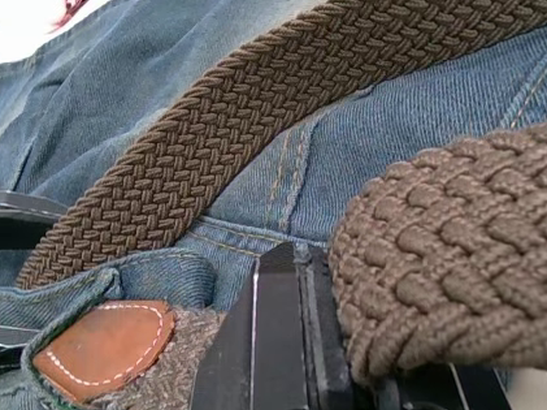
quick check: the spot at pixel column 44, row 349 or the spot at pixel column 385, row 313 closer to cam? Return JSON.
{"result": "spot at pixel column 385, row 313"}
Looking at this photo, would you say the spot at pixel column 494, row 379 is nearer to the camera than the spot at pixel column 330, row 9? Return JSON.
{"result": true}
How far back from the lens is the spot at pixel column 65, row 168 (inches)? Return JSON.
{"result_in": 9.4}
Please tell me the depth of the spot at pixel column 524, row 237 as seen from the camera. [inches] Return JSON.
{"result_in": 2.2}
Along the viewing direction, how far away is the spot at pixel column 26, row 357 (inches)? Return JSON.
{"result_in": 5.0}
